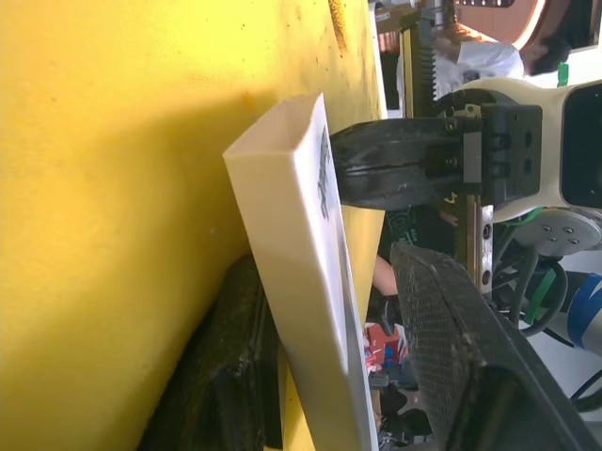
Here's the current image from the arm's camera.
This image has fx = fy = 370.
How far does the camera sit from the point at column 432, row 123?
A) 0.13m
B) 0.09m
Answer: A) 0.13m
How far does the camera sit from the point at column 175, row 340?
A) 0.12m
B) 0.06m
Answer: B) 0.06m
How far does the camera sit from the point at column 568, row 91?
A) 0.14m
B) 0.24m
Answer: A) 0.14m
